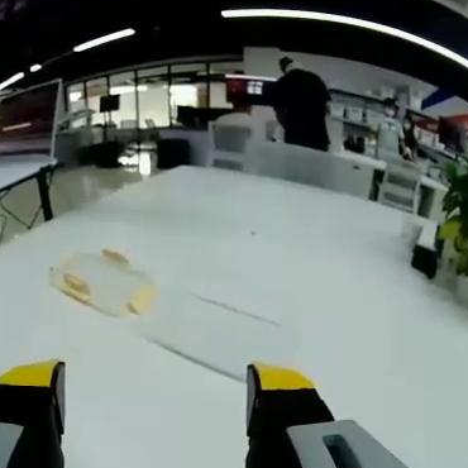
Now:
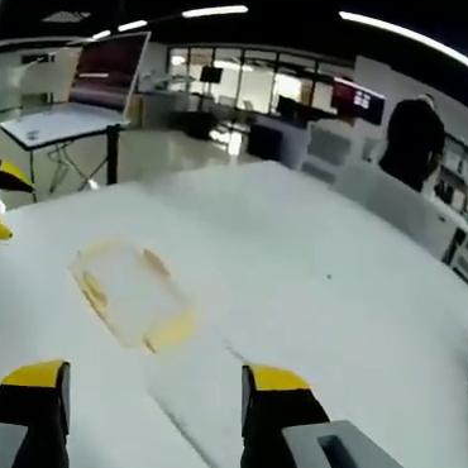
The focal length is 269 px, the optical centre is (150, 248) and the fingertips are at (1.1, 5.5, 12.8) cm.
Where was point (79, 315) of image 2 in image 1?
[66, 309]
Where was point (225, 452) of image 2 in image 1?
[220, 358]
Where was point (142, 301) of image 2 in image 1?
[115, 284]
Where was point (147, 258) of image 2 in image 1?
[107, 256]
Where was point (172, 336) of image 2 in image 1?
[147, 300]
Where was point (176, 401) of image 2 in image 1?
[166, 338]
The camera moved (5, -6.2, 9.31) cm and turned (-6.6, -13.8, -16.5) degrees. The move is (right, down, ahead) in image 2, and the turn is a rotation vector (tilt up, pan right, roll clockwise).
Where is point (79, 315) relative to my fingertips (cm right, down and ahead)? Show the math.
In image 1: (66, 309)
Lens distortion: small
Corrected for the turn = (66, 309) rotated by (6.6, 13.8, 16.5) degrees = (125, 260)
Shift in y = 260 − 315 = -55 px
Pixels from centre = 260 − 248 = 12 px
Depth = (focal length × move down − pixels from centre × move ahead) ÷ shift = (269 × (-6.2) − 12 × 9.31) ÷ (-55) = (-1667.8 − 111.72) ÷ (-55) = -1779.52 ÷ (-55) = 32.4 cm
Right of the camera ≈ -9.0 cm
Down from the camera ≈ 8.5 cm
Offset = (right, down, depth) − fingertips = (-9.0, 8.5, 32.4) − (1.1, 5.5, 12.8) = (-10.1, 3.0, 19.6) cm
If I closed now, would that point be between the fingertips? no
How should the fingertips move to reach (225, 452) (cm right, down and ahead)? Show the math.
In image 1: (220, 358)
Lens distortion: too large to triangulate
Depth by eye ≈ 18.8 cm
Right of the camera ≈ 7.0 cm
Down from the camera ≈ 18.8 cm
Offset = (right, down, depth) − fingertips = (7.0, 18.8, 18.8) − (1.1, 5.5, 12.8) = (5.9, 13.3, 6.0) cm
If I closed now, would that point be between the fingertips? no
